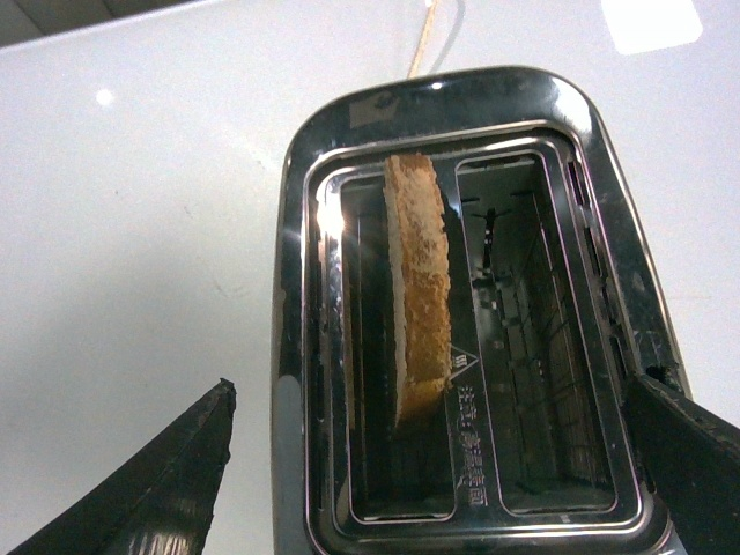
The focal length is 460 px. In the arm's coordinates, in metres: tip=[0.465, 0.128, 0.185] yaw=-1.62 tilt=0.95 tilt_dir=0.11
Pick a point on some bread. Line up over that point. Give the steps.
Bread: at (419, 313)
Going straight down, the gripper lands at: (437, 428)
Gap right in the image ~ -0.002 m
Gap up in the image ~ 0.031 m
Image right, in the arm's axes = (cos(yaw), sin(yaw)) = (cos(-1.62), sin(-1.62)) = (-0.049, -0.999)
Image up, in the arm's axes = (-sin(yaw), cos(yaw)) = (0.999, -0.049)
Move = gap right * image right + gap up * image up = -0.002 * (-0.049, -0.999) + 0.031 * (0.999, -0.049) = (0.031, 0.000) m
New position = tip + move = (0.465, 0.128) + (0.031, 0.000) = (0.496, 0.128) m
Distance to move = sqrt(0.031**2 + 0.000**2) = 0.031 m
Lined up before moving (within 0.02 m)? 0.031 >= 0.02, so no
